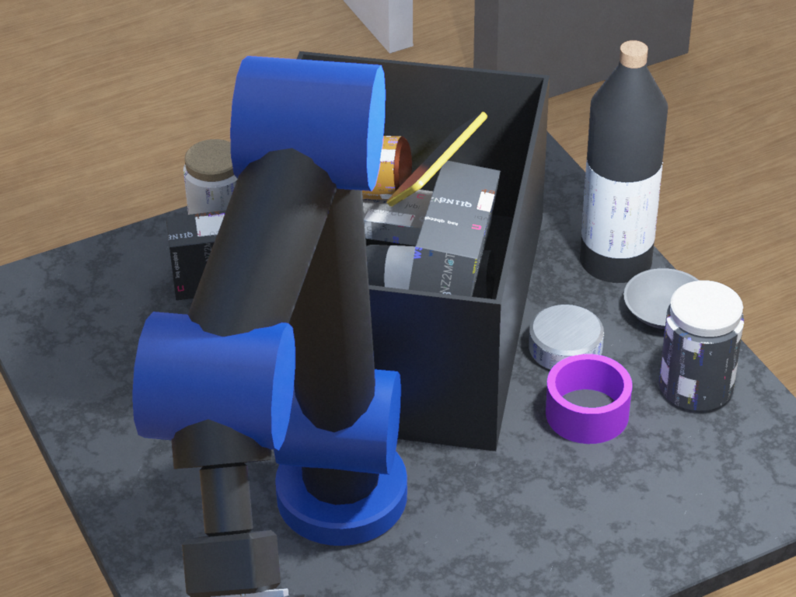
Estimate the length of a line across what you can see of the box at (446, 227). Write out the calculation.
Physical span ≈ 7.0 cm
Edge pixels: (423, 222), (486, 238)
Span in pixels = sqrt((486 - 423)^2 + (238 - 222)^2) = 65 px
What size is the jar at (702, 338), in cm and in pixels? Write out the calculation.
Physical span ≈ 14.6 cm
Edge pixels: (694, 410), (709, 282)
Span in pixels = sqrt((709 - 694)^2 + (410 - 282)^2) = 129 px
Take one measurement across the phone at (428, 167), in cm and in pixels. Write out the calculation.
Physical span ≈ 15.3 cm
Edge pixels: (392, 206), (481, 112)
Span in pixels = sqrt((481 - 392)^2 + (206 - 112)^2) = 129 px
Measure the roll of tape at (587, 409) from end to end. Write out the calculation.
Physical span ≈ 10.3 cm
Edge pixels: (585, 443), (591, 354)
Span in pixels = sqrt((591 - 585)^2 + (443 - 354)^2) = 89 px
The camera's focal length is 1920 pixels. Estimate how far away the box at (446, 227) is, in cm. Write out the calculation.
Distance from the camera = focal length * physical span / span in pixels = 1920 * 7.0 / 65 = 206.8 cm
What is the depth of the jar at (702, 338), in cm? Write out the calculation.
Distance from the camera = focal length * physical span / span in pixels = 1920 * 14.6 / 129 = 217.3 cm
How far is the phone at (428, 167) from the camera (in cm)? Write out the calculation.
Distance from the camera = focal length * physical span / span in pixels = 1920 * 15.3 / 129 = 227.7 cm
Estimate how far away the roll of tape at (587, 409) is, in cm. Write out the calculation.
Distance from the camera = focal length * physical span / span in pixels = 1920 * 10.3 / 89 = 222.2 cm
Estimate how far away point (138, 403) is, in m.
1.565
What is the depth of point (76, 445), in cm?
211.8
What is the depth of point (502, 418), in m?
2.137
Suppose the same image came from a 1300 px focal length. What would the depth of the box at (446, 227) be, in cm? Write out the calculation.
Distance from the camera = focal length * physical span / span in pixels = 1300 * 7.0 / 65 = 140.0 cm
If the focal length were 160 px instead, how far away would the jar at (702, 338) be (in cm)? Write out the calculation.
Distance from the camera = focal length * physical span / span in pixels = 160 * 14.6 / 129 = 18.1 cm
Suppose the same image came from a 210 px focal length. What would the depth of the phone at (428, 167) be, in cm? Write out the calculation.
Distance from the camera = focal length * physical span / span in pixels = 210 * 15.3 / 129 = 24.9 cm
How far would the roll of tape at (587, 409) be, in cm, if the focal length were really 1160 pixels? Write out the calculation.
Distance from the camera = focal length * physical span / span in pixels = 1160 * 10.3 / 89 = 134.2 cm
